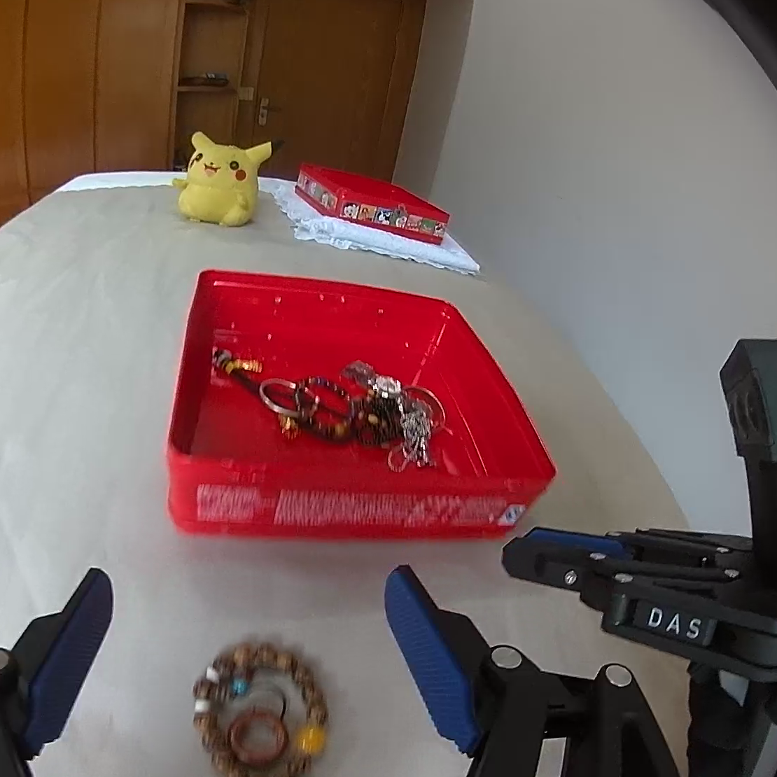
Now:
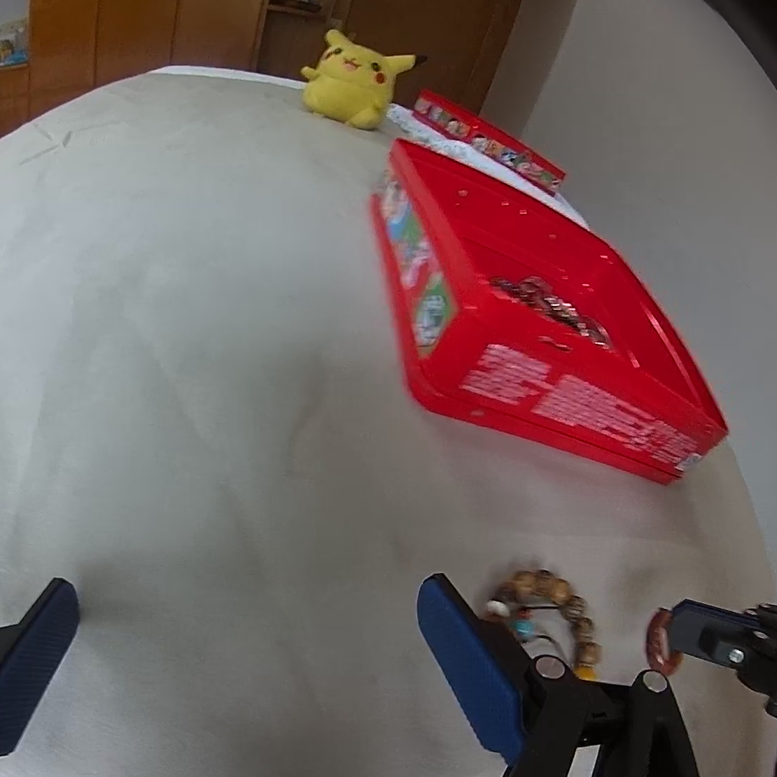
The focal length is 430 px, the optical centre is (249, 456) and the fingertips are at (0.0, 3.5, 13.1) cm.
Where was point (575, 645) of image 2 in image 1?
[306, 706]
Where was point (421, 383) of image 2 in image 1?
[176, 515]
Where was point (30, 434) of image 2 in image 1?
out of view
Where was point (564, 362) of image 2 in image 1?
[272, 483]
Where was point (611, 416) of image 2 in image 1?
[360, 507]
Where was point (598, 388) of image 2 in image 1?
[323, 492]
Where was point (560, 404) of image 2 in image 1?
[295, 511]
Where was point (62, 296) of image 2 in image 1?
out of view
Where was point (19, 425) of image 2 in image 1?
out of view
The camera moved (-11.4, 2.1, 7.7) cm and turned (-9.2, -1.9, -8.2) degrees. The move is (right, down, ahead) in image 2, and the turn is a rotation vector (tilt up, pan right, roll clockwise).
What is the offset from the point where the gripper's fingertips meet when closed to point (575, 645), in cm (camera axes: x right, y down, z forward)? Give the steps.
Same point in image 1: (306, 706)
Lens distortion: too large to triangulate
Estimated depth ~ 12.8 cm
Right of the camera ~ 13.6 cm
Down from the camera ~ 7.9 cm
From the fingertips = (right, down, depth) - fingertips = (13.6, 7.9, 12.8) - (0.0, 3.5, 13.1) = (13.6, 4.4, -0.3) cm
If I closed now, would that point be between the fingertips? no
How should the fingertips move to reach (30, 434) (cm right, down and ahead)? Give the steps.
Same point in image 1: out of view, so can't triangulate
Estimated depth ~ 14.3 cm
Right of the camera ~ -8.0 cm
Down from the camera ~ -0.8 cm
From the fingertips = (right, down, depth) - fingertips = (-8.0, -0.8, 14.3) - (0.0, 3.5, 13.1) = (-8.0, -4.3, 1.2) cm
If I closed now, would that point be between the fingertips? no
